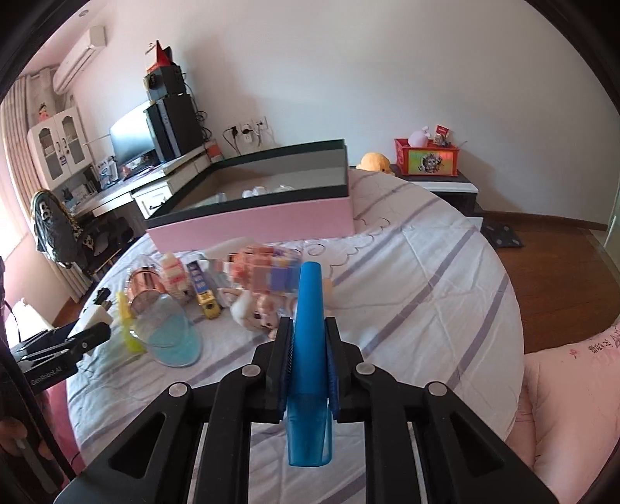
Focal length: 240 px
Has point (399, 171) got more than 90 inches of space between it and the camera?
=> No.
camera to point (160, 157) distance pls
=> 42.3 inches.
What's the straight distance from point (399, 171) over to point (464, 302)?
=> 46.4 inches.
how far away is point (211, 194) from point (294, 147)
=> 7.3 inches.
checking depth order, point (211, 194) or point (464, 302) nearer the camera?
=> Point (464, 302).
camera distance: point (347, 254) less than point (294, 147)?
=> Yes.
